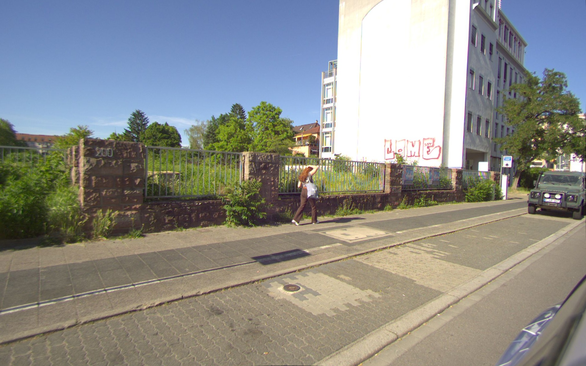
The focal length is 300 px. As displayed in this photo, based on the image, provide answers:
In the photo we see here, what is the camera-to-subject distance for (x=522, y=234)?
845 centimetres

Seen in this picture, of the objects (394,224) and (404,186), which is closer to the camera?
(394,224)

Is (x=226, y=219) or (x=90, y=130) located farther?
(x=90, y=130)

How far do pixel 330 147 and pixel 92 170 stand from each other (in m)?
42.2

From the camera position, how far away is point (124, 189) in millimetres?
5966

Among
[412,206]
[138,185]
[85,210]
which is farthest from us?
[412,206]

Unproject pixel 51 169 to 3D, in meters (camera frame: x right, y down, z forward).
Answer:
(-6.52, -0.27, 8.30)

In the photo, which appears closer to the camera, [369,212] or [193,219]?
[193,219]

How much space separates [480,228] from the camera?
356 inches

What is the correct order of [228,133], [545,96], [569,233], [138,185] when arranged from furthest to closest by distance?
[228,133]
[545,96]
[569,233]
[138,185]

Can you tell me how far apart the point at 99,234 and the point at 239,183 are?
121 inches

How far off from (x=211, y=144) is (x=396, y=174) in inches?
2210

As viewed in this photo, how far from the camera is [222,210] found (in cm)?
737

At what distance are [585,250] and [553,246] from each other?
1.74 feet

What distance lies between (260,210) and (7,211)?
494 centimetres

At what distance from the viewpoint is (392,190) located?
1229 centimetres

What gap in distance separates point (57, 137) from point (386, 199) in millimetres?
23497

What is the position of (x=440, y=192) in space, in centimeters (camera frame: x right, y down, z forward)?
(762, 62, 1526)

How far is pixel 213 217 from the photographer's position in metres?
7.24

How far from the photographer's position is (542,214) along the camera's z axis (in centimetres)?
1311

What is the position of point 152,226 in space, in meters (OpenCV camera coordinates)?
(-2.86, 0.95, 6.33)

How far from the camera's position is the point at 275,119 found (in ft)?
172

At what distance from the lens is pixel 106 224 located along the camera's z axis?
18.9 ft
